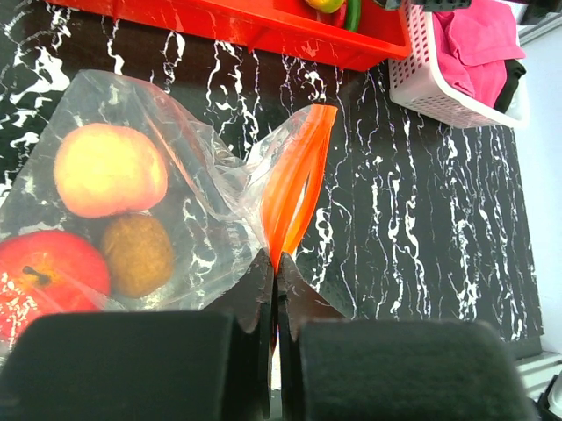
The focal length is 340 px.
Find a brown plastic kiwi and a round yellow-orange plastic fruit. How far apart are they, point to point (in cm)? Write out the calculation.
Brown plastic kiwi: pixel (137, 254), depth ≈ 28.4 cm
Round yellow-orange plastic fruit: pixel (110, 169), depth ≈ 28.7 cm
Gap across the image ≈ 7.6 cm
Depth gap = 28.7 − 28.4 = 0.3 cm
Distance = √(gap across the image² + depth gap²) = √(7.6² + 0.3²) = 7.6 cm
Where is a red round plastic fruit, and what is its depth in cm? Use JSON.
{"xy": [47, 276], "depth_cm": 24.6}
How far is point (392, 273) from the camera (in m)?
0.481
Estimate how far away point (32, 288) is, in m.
0.240
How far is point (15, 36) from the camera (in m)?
0.285
